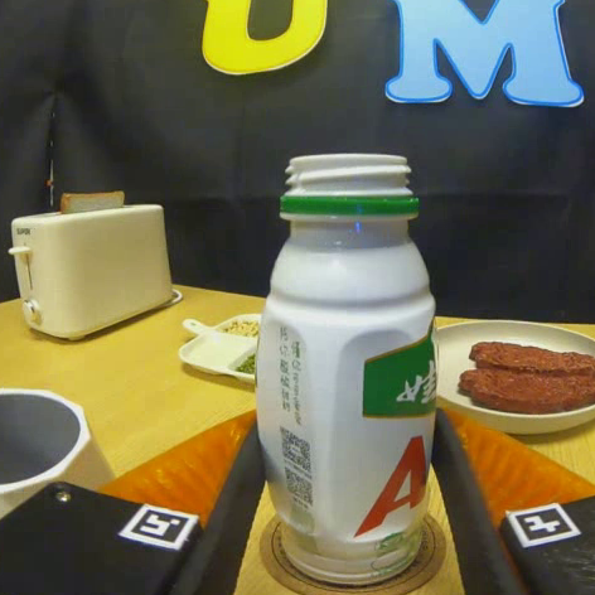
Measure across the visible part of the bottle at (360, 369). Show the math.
Actual size ≈ 4.6 cm
Endpoints: (256, 369), (435, 369)
Size in the image = 435 − 256 = 179 px
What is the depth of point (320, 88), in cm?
63.5
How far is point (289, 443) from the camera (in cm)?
10.0
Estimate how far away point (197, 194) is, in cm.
73.4
